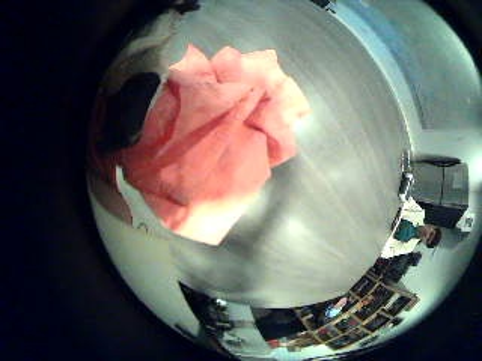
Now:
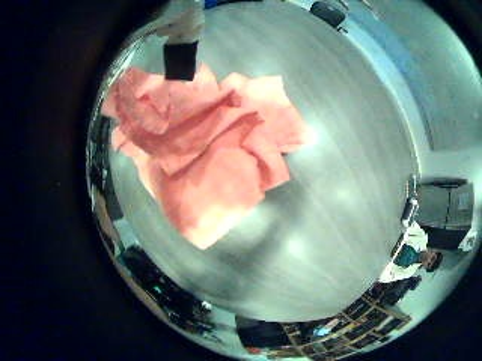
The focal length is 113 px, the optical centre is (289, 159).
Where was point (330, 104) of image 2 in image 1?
[326, 78]
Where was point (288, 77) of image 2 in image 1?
[281, 51]
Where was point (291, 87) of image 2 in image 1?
[285, 61]
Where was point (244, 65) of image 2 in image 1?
[234, 41]
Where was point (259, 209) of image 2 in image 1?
[264, 187]
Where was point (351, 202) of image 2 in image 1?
[352, 176]
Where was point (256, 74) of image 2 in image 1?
[248, 49]
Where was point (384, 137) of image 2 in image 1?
[379, 113]
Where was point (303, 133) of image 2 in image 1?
[303, 105]
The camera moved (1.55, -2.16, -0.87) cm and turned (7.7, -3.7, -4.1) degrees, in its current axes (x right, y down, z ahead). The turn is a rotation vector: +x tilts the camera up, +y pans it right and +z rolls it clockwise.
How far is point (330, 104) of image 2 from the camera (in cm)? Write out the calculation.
Same point in image 1: (326, 78)
Lens distortion: too large to triangulate
Depth by eye ≈ 27.5 cm
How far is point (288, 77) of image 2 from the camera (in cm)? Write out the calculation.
Same point in image 1: (281, 51)
Lens distortion: too large to triangulate
Depth by eye ≈ 24.3 cm
